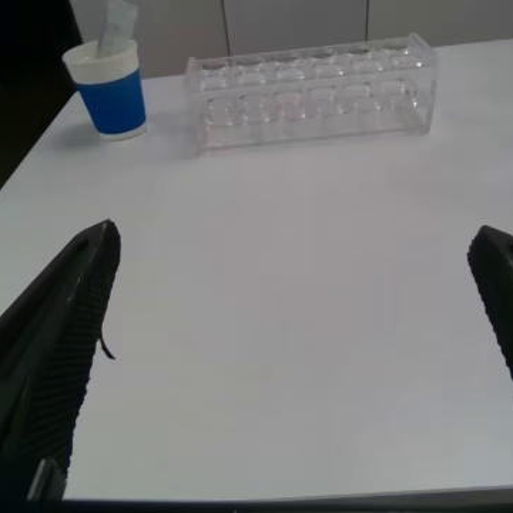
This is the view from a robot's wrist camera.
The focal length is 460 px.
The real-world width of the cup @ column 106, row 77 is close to 6.2 cm.
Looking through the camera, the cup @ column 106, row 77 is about 46.9 cm away.
